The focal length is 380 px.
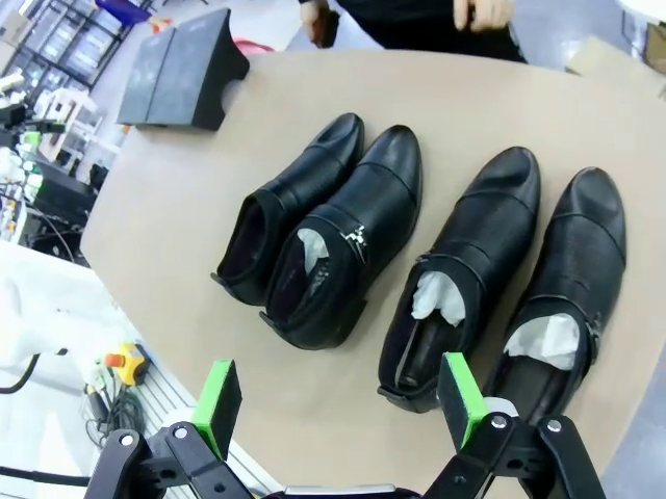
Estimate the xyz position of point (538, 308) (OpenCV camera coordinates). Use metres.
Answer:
(0.146, 0.036, 0.240)

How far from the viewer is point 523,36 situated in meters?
1.291

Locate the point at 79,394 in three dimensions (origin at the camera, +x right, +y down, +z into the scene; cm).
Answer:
(-87.1, 47.4, 103.3)

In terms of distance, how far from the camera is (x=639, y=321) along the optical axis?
261 mm

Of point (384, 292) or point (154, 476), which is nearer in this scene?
point (154, 476)

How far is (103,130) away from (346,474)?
162.61 inches

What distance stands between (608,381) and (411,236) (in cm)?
25.6

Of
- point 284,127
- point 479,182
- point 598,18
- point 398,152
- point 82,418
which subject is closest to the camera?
point 479,182

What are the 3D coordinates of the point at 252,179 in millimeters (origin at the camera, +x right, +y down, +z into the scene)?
(-126, -121, 573)

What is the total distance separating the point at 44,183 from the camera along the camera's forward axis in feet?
7.641

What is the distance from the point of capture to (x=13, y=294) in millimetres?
683

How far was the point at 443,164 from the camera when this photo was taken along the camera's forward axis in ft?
1.347

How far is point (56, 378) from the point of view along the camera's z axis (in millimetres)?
1013

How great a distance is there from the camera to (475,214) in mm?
321

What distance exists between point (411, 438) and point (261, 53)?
2.329ft

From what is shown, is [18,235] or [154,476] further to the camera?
[18,235]

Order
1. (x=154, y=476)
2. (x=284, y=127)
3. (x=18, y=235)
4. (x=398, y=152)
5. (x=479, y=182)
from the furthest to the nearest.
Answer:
(x=18, y=235)
(x=284, y=127)
(x=398, y=152)
(x=479, y=182)
(x=154, y=476)

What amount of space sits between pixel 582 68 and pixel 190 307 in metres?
1.337

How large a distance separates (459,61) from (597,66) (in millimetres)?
959

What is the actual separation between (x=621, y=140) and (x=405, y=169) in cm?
24.8

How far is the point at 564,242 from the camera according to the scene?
0.279 meters

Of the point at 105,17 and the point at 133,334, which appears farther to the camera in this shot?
the point at 105,17

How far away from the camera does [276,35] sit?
2316 millimetres
